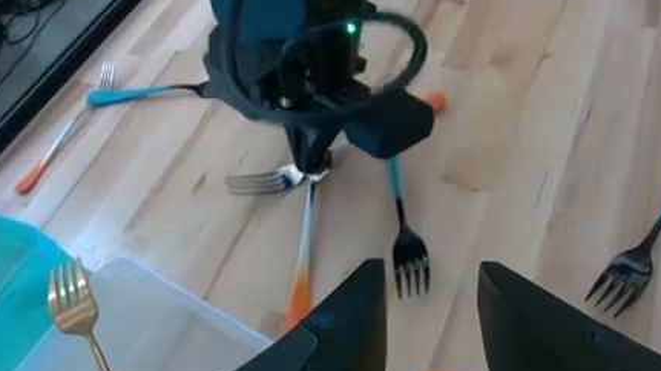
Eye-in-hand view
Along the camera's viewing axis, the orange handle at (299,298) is 0.377 m out.
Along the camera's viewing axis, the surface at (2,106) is 2.300 m out.
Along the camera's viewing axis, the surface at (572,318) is 0.073 m out.
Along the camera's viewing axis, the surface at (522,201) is 0.361 m out.
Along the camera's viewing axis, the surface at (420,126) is 0.334 m out.
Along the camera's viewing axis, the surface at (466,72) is 0.451 m out.
